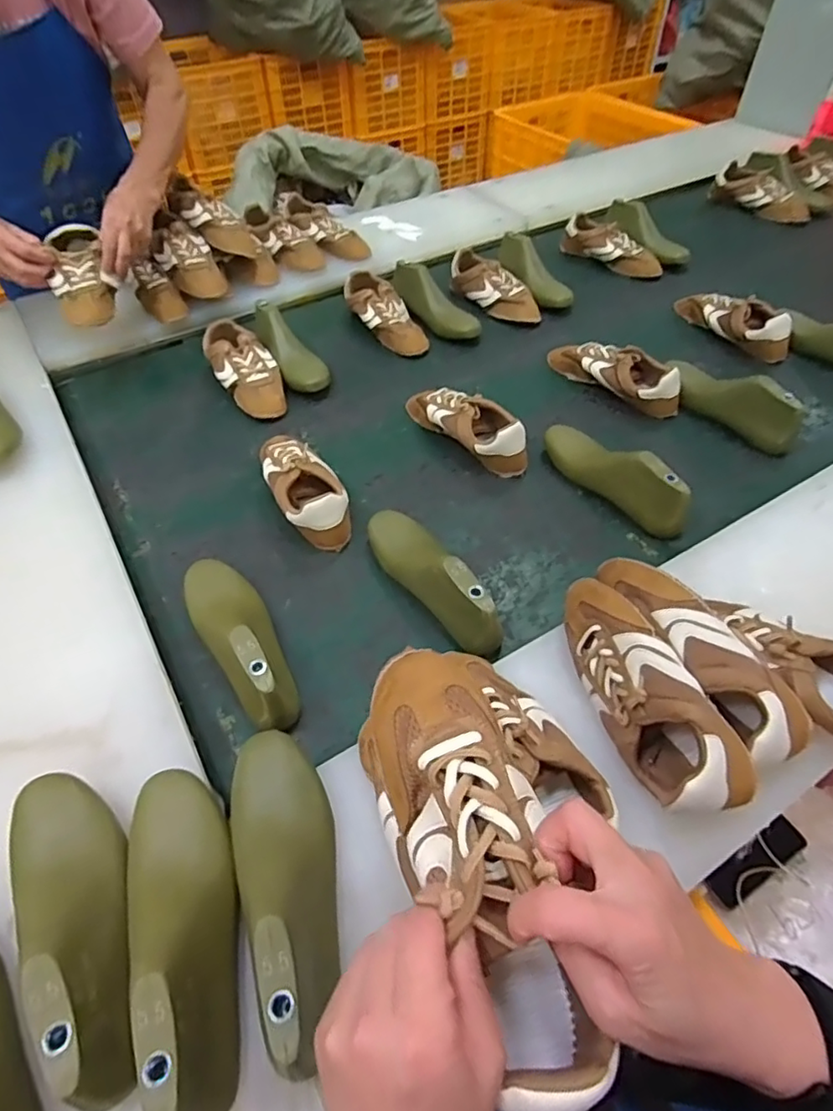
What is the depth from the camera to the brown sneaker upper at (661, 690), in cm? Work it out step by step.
Edges: (571, 586), (739, 807)
Actual size across the view ≈ 24.4 cm
Size in the image = √((739 - 571)² + (807 - 586)²) = 278 px
Focal length ≈ 590 px
Depth = focal length · actual size / size in the image = 590 · 24.4 / 278 = 51.8 cm
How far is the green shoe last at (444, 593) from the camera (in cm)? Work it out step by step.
Edges: (372, 515), (501, 648)
Actual size across the view ≈ 20.9 cm
Size in the image = √((501 - 372)² + (648 - 515)²) = 185 px
Depth = focal length · actual size / size in the image = 590 · 20.9 / 185 = 66.7 cm
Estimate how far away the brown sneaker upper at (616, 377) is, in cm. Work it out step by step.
Edges: (550, 351), (678, 410)
Actual size across the view ≈ 22.4 cm
Size in the image = √((678 - 550)² + (410 - 351)²) = 141 px
Depth = focal length · actual size / size in the image = 590 · 22.4 / 141 = 93.7 cm
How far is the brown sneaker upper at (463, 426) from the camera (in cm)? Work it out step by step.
Edges: (413, 395), (526, 469)
Actual size across the view ≈ 19.6 cm
Size in the image = √((526 - 413)² + (469 - 395)²) = 135 px
Depth = focal length · actual size / size in the image = 590 · 19.6 / 135 = 85.7 cm
